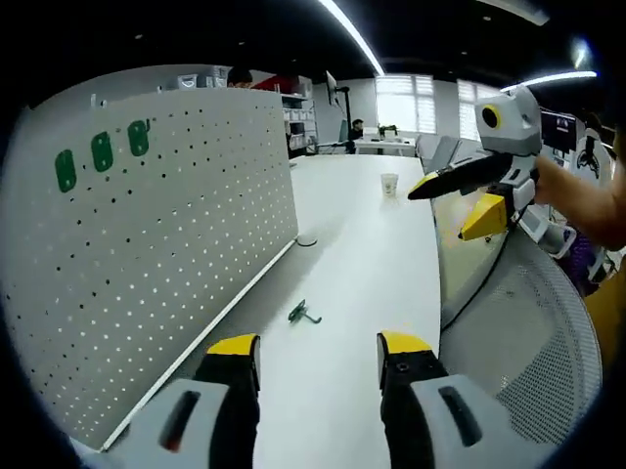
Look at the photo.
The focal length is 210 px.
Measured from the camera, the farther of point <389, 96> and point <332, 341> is point <389, 96>.
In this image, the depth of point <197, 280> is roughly 27.1 cm.
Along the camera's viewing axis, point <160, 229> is 20.8 cm out.
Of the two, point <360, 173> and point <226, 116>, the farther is point <360, 173>.
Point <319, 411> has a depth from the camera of 18.2 cm.
